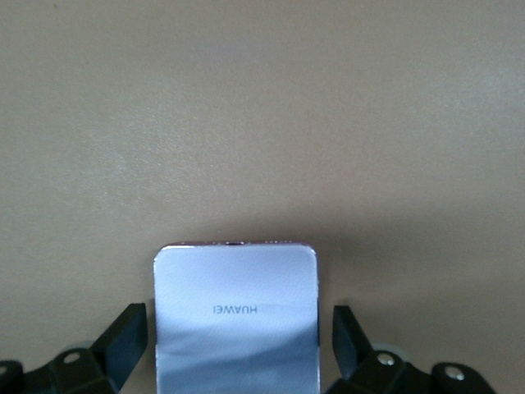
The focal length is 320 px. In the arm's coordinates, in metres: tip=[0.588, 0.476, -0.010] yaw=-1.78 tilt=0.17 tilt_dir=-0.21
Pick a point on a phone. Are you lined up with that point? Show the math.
Phone: pixel (235, 287)
Spot straight below the gripper: (243, 313)
Error right in the picture ≈ -0.002 m
Error up in the picture ≈ 0.019 m
Picture right, in the arm's axes = (cos(yaw), sin(yaw)) = (cos(-1.78), sin(-1.78)) = (-0.208, -0.978)
Picture up, in the arm's axes = (-sin(yaw), cos(yaw)) = (0.978, -0.208)
Move = error right × picture right + error up × picture up = -0.002 × (-0.208, -0.978) + 0.019 × (0.978, -0.208) = (0.019, -0.002) m
New position = tip + move = (0.588, 0.476) + (0.019, -0.002) = (0.607, 0.474) m
Distance to move = √(0.019² + (-0.002)²) = 0.019 m
Lined up (within 0.02 m)? 0.019 < 0.02, so yes
